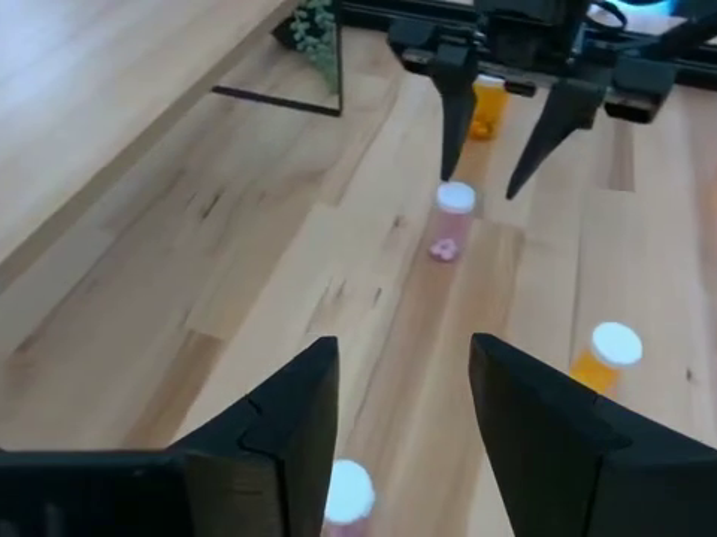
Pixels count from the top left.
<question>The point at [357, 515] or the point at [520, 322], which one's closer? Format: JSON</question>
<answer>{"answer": "point at [357, 515]"}</answer>
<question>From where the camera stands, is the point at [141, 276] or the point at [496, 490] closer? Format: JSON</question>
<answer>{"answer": "point at [496, 490]"}</answer>
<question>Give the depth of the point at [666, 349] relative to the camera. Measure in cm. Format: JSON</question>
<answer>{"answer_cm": 32.9}</answer>
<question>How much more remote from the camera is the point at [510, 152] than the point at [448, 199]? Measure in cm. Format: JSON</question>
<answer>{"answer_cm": 13.3}</answer>
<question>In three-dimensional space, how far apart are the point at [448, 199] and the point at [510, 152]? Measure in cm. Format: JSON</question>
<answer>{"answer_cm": 17.0}</answer>
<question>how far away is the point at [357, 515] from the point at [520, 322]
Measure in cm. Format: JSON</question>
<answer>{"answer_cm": 19.2}</answer>
